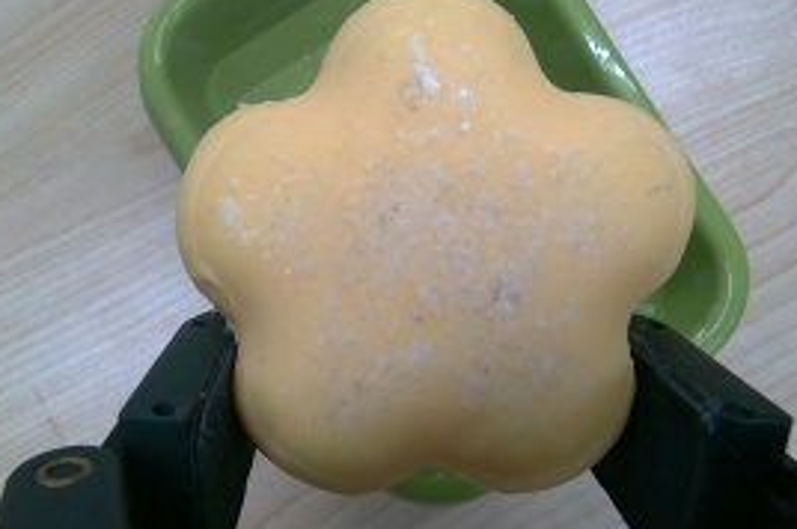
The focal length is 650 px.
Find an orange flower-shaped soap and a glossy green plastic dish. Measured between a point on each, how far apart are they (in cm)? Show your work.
Orange flower-shaped soap: pixel (438, 209), depth ~ 7.6 cm
Glossy green plastic dish: pixel (233, 46), depth ~ 16.0 cm
Offset across the image ~ 7.1 cm
Depth offset = 16.0 - 7.6 = 8.4 cm
Straight-line distance = sqrt(offset across the image**2 + depth offset**2) = sqrt(7.1**2 + 8.4**2) = 11.0 cm
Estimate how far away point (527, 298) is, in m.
0.077
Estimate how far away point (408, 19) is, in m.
0.078
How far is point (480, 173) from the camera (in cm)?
7.6
